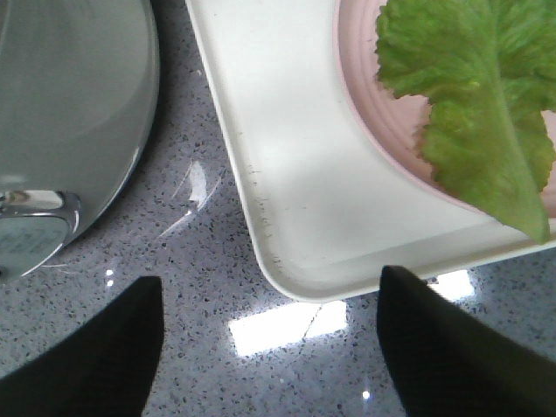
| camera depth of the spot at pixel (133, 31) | 22 cm |
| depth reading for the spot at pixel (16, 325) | 29 cm |
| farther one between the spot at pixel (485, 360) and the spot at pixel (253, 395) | The spot at pixel (253, 395) |
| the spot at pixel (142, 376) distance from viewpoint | 10 cm |
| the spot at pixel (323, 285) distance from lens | 25 cm |
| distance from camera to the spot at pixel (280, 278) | 25 cm |
